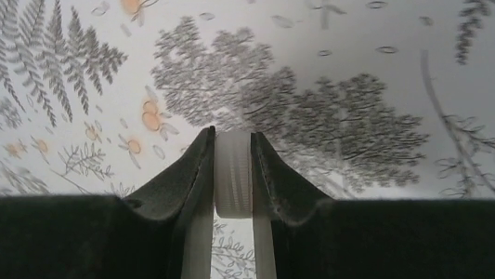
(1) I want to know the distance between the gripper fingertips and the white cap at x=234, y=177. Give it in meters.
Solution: 0.021m
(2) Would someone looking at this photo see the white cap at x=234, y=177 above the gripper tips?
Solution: no
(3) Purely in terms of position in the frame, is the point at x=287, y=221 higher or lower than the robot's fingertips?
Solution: lower
